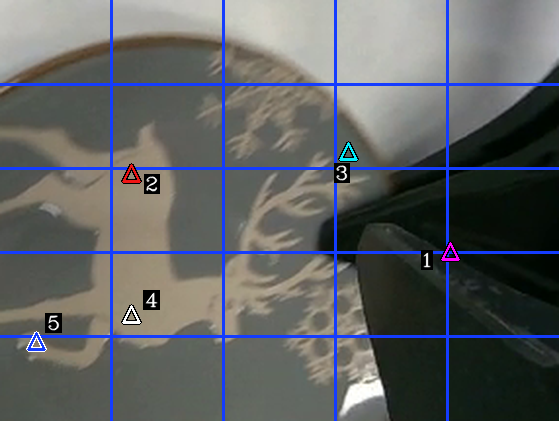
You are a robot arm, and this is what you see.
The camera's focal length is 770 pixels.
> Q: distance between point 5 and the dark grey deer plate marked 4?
1.4 inches
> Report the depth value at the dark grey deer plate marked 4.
10.3 inches or so.
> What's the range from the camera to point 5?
The depth is 9.5 inches.
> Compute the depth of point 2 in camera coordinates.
Close to 9.8 inches.
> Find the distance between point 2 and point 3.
3.3 inches or so.
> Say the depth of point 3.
Point 3 sits about 11.4 inches away.
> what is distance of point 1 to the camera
Point 1 sits about 11.1 inches away.
